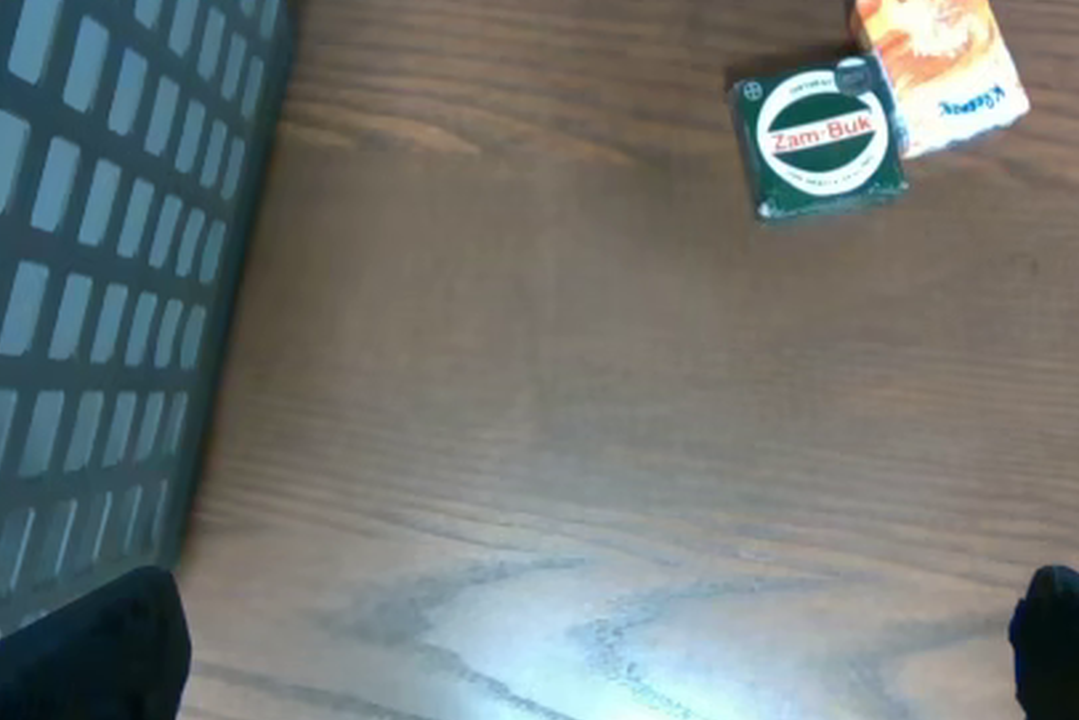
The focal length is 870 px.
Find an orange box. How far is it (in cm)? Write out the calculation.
Pixel: (923, 19)
Endpoints: (890, 76), (999, 33)
Size in pixels = sqrt((999 - 890)^2 + (76 - 33)^2) = 117 px
Physical size: about 4.9 cm
Distance = focal length * physical size / size in pixels = 870 * 4.9 / 117 = 36.4 cm
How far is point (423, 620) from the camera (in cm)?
38.6
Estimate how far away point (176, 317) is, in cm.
33.7
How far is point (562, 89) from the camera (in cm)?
41.1
